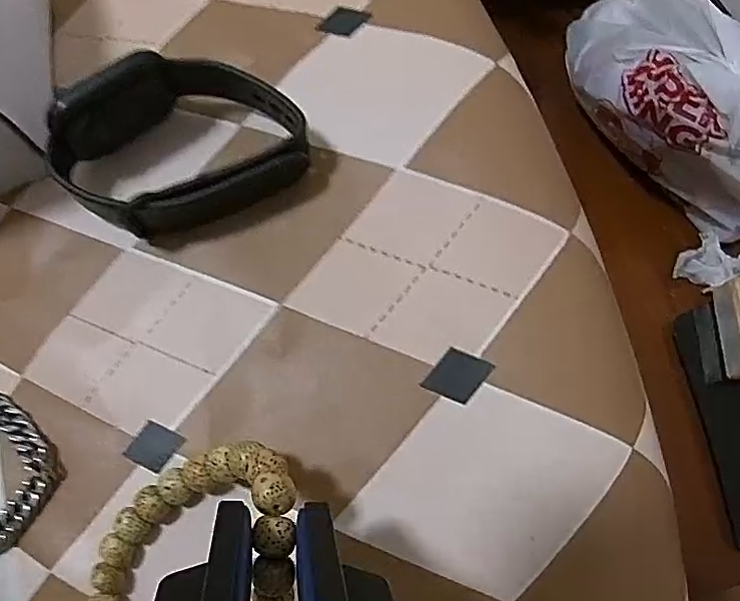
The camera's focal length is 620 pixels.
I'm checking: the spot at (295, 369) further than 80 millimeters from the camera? Yes
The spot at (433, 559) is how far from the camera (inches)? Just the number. 5.8
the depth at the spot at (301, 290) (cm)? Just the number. 16.8
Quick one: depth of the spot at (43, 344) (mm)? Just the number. 169
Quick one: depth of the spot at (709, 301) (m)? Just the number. 0.595
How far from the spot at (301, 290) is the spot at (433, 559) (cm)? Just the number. 7.9
